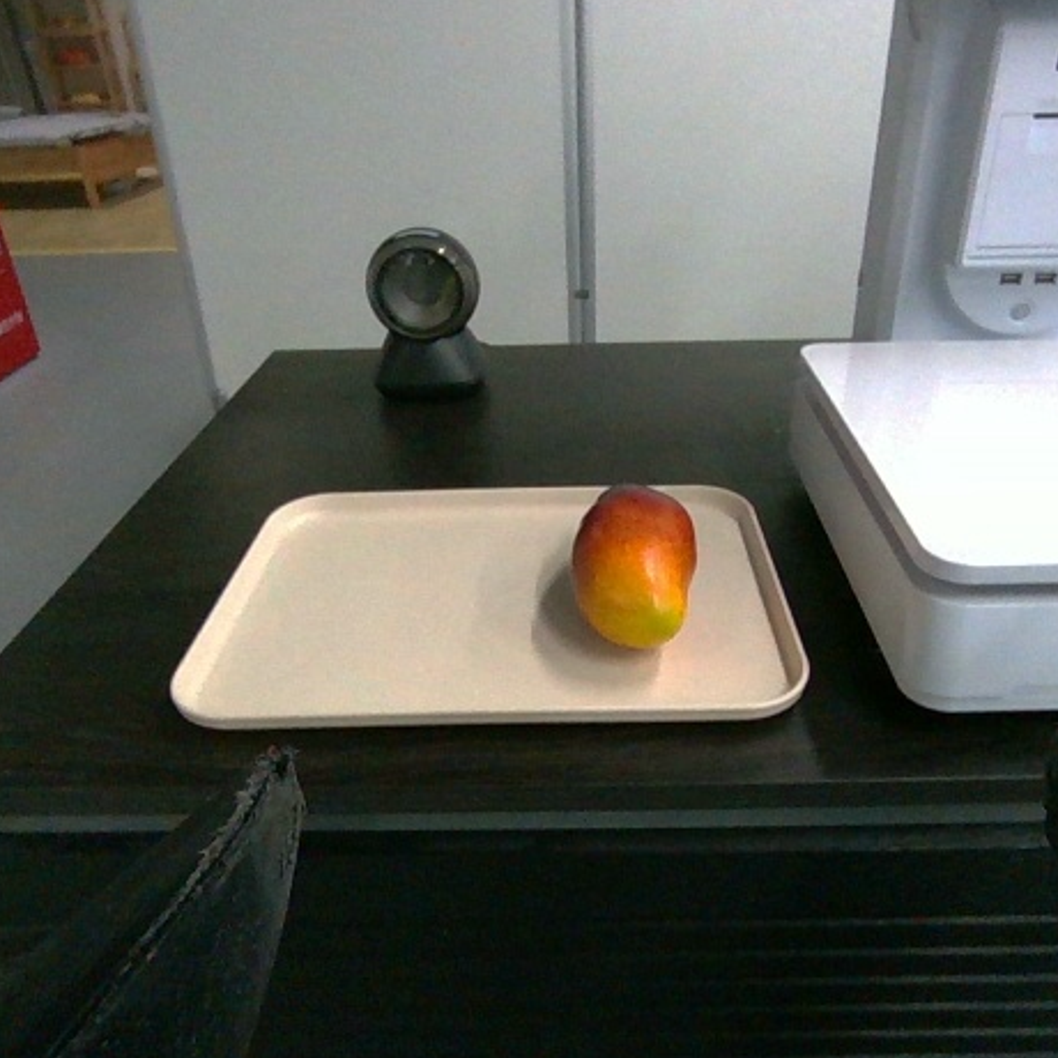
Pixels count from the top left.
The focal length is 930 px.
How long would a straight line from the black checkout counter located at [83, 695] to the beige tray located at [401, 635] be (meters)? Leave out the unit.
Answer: 0.155
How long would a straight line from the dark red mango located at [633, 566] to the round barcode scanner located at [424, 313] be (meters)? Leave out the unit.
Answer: 0.407
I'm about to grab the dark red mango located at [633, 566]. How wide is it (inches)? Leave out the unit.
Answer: 2.4
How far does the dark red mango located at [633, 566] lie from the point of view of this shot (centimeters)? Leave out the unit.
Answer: 44.1
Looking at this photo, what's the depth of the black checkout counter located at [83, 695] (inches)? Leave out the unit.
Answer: 17.7
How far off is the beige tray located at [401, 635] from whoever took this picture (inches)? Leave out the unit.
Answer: 19.0
